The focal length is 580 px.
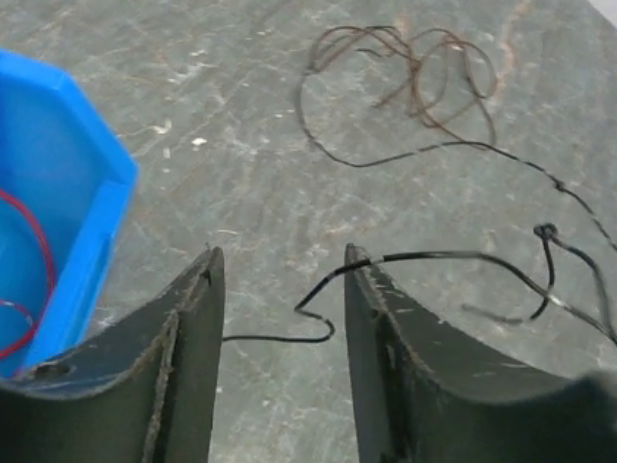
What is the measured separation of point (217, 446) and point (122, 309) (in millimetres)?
85

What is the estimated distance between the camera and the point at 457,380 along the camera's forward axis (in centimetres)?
7.1

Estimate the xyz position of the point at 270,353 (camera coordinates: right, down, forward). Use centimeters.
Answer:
(-2.1, 6.7, 32.4)

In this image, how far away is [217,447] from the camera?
0.294 meters

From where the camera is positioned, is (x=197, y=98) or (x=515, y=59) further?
(x=515, y=59)

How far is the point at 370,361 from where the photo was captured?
0.328ft

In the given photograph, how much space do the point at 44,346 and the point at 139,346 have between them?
0.170 metres

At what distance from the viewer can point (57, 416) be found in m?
0.047

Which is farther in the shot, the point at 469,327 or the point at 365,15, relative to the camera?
the point at 365,15

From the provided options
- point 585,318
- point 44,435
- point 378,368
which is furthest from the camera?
point 585,318

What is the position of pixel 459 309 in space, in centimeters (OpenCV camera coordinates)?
(9.8, 5.0, 38.2)

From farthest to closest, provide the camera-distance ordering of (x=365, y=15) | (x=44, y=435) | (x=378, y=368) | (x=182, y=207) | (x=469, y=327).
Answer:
(x=365, y=15) → (x=469, y=327) → (x=182, y=207) → (x=378, y=368) → (x=44, y=435)

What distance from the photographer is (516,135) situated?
18.83 inches

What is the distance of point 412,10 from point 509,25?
4.33 inches

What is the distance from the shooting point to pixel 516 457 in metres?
0.044

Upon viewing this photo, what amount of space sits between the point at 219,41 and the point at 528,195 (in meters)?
0.265

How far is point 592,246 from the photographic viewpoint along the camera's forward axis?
452mm

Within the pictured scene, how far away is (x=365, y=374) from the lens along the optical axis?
0.352 feet

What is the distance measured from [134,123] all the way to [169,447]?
0.302m

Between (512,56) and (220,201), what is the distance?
0.333 metres

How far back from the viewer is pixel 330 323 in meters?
0.345

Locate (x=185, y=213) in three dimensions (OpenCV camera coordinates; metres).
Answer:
(-0.074, -0.011, 0.342)
